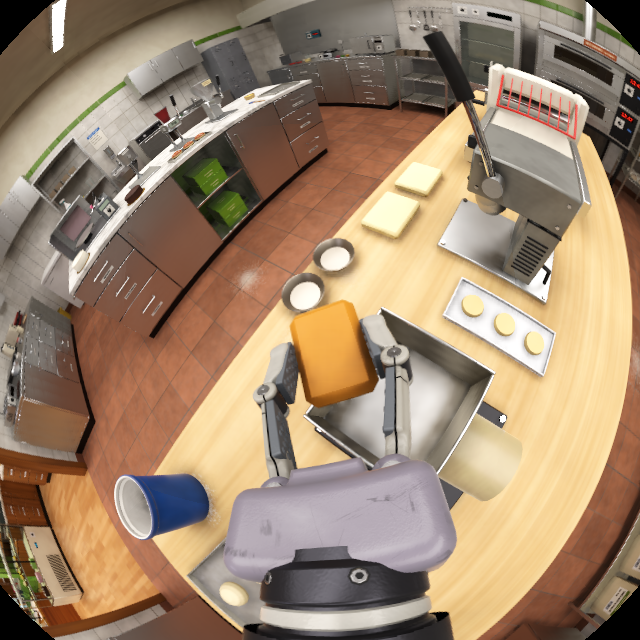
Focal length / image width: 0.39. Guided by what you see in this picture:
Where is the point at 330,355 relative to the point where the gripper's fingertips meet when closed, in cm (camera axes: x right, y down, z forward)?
(0.0, 0.0, 0.2)

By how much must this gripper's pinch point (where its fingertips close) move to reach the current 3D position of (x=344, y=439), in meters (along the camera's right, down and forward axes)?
(0.015, 0.078, 0.057)

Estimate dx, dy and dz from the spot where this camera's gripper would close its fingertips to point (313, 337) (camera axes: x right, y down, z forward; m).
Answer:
(-0.009, -0.009, 0.009)

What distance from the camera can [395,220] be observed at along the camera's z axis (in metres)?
0.529

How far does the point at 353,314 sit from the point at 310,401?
53 mm

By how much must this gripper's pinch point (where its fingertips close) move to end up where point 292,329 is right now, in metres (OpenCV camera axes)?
(-0.021, -0.013, 0.017)

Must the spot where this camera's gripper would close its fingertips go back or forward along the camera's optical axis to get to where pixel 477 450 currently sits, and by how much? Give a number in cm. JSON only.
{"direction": "forward", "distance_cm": 5.0}

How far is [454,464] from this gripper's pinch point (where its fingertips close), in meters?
0.177

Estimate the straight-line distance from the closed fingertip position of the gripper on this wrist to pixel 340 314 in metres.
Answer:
0.025

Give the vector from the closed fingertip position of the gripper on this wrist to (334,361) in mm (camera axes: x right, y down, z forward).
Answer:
(2, 3, 0)

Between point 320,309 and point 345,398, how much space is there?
0.171 ft

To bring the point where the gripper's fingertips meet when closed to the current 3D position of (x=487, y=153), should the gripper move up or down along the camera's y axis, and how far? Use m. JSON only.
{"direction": "up", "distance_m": 0.252}

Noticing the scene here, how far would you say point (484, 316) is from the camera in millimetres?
407

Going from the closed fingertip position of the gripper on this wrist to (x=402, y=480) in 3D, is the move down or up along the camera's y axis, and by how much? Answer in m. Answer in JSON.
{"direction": "down", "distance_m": 0.016}

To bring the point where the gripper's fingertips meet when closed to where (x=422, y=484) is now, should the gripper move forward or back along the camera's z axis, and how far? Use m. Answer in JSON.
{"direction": "back", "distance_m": 0.086}

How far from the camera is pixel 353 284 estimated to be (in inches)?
20.13

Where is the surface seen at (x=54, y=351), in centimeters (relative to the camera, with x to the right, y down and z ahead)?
(-309.7, 36.7, 171.6)

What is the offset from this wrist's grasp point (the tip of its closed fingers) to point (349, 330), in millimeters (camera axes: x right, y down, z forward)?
(11, -13, 5)

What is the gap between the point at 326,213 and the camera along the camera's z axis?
6.245 feet

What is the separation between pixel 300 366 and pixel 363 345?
0.036 metres
